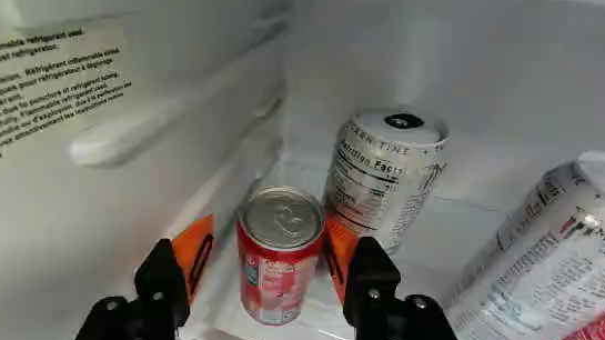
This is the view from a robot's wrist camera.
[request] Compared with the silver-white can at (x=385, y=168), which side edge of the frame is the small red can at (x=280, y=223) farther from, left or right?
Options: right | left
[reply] right
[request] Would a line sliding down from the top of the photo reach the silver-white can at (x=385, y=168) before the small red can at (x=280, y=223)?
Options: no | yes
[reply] yes
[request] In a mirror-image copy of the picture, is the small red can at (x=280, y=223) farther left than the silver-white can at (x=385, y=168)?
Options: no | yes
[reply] no
